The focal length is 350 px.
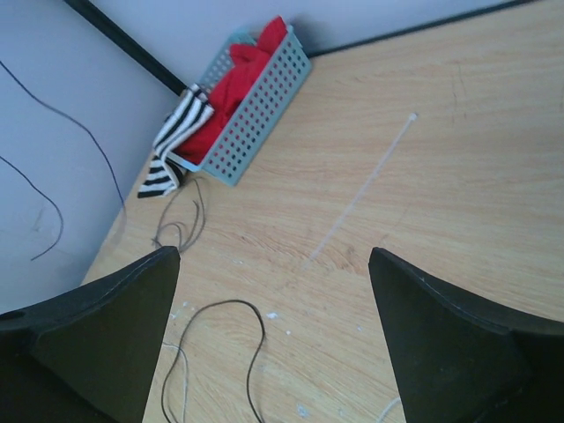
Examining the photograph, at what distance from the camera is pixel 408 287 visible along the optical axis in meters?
0.106

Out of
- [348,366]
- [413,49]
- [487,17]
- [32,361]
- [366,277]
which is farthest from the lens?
[413,49]

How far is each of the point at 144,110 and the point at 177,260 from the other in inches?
35.53

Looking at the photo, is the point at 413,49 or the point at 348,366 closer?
the point at 348,366

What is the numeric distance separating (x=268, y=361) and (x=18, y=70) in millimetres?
790

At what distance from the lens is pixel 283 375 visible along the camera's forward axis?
397 mm

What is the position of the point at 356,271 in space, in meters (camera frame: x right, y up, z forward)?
(0.084, -0.067, 0.399)

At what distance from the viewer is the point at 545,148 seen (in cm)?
33.3

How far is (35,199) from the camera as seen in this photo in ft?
2.538

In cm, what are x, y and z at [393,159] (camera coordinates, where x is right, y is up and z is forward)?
(13.8, 6.7, 43.5)

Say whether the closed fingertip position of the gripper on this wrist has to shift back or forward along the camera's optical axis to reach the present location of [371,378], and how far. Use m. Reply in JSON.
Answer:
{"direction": "forward", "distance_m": 0.189}

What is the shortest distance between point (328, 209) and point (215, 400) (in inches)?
11.25

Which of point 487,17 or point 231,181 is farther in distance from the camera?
point 231,181

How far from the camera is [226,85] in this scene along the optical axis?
66.5 cm

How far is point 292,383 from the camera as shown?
385 mm

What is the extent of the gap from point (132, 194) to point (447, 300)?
2.882 ft

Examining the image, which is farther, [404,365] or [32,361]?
[404,365]

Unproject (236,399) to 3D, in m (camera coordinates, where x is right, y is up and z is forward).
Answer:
(-0.058, -0.227, 0.419)

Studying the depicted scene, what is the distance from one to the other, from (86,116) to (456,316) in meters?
0.950

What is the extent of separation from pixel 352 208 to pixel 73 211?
715 millimetres

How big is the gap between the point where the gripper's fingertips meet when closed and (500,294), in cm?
25.6

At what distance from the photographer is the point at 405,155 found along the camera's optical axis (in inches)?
16.77

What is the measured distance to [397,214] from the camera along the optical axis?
0.398m

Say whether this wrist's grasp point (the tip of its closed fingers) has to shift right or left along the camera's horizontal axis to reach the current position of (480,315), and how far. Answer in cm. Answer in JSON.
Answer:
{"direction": "right", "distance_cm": 4.9}

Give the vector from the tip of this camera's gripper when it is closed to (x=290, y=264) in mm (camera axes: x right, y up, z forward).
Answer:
(14, -50, 313)

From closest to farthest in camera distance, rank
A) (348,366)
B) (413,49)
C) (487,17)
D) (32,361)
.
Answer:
(32,361), (348,366), (487,17), (413,49)

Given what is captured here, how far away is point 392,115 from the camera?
18.39 inches
